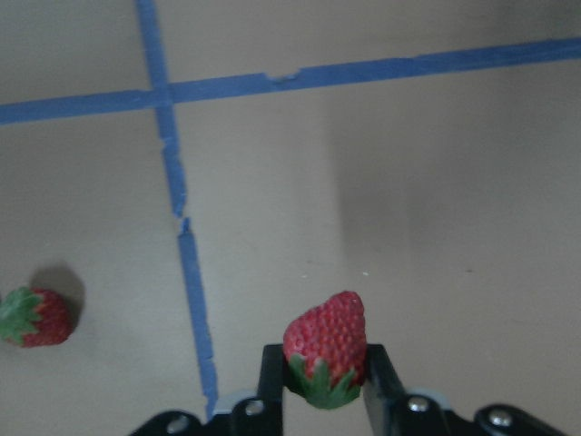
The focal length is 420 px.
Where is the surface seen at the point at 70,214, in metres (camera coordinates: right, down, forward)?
(-0.117, -0.003, 0.223)

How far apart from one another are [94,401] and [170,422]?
17.1 cm

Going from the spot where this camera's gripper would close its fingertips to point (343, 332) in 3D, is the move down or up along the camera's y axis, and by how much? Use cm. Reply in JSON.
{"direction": "up", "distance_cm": 1.9}

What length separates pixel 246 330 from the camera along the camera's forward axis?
234 mm

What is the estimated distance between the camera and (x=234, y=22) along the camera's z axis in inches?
8.05

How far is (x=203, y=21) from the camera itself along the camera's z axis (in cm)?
20.5

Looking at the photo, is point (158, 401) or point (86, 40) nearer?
point (86, 40)

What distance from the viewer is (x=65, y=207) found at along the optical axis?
0.222 meters

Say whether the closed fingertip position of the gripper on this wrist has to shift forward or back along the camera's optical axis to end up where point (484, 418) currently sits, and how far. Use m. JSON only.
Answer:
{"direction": "back", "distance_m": 0.055}

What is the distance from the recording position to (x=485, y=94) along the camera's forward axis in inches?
8.22

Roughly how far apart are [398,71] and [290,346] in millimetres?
142

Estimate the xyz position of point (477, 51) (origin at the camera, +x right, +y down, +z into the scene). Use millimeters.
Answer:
(90, -82, 205)

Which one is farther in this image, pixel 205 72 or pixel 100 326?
pixel 100 326

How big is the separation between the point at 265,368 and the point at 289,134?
11.9cm

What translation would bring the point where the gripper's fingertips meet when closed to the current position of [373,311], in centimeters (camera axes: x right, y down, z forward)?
(3.3, -0.8, 7.0)

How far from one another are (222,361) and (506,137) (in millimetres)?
192

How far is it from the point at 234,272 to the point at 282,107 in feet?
0.297

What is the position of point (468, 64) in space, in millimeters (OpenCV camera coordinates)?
(87, -76, 206)

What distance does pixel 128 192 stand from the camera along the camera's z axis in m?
0.220

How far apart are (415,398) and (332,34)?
166 millimetres

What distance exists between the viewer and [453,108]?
0.690 ft

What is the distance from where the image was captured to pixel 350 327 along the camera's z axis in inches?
5.82

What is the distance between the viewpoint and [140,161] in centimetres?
21.7

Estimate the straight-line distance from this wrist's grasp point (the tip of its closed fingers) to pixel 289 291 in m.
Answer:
0.073

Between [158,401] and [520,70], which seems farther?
[158,401]
